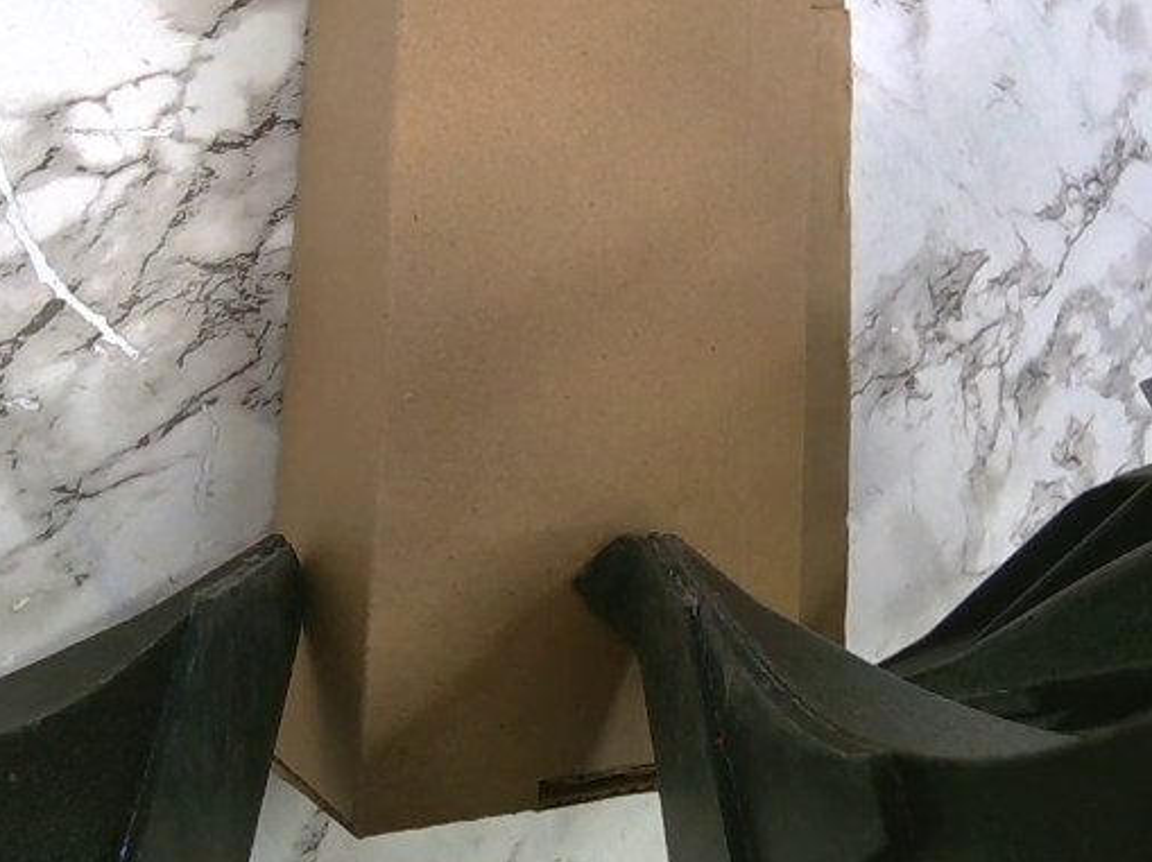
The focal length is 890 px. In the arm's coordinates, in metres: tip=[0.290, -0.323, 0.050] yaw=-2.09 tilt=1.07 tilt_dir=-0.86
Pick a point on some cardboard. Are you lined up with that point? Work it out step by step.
Cardboard: at (569, 306)
Where the gripper would land, going straight down: (465, 554)
Error right in the image ≈ 0.010 m
Error up in the image ≈ 0.039 m
Image right, in the arm's axes = (cos(yaw), sin(yaw)) = (cos(-2.09), sin(-2.09)) = (-0.496, -0.868)
Image up, in the arm's axes = (-sin(yaw), cos(yaw)) = (0.868, -0.496)
Move = error right × image right + error up × image up = 0.010 × (-0.496, -0.868) + 0.039 × (0.868, -0.496) = (0.029, -0.028) m
Goal = tip + move = (0.290, -0.323) + (0.029, -0.028) = (0.319, -0.351) m
Length of the move = √(0.029² + (-0.028)²) = 0.040 m
Lined up (within 0.02 m)? 0.040 ≥ 0.02, so no
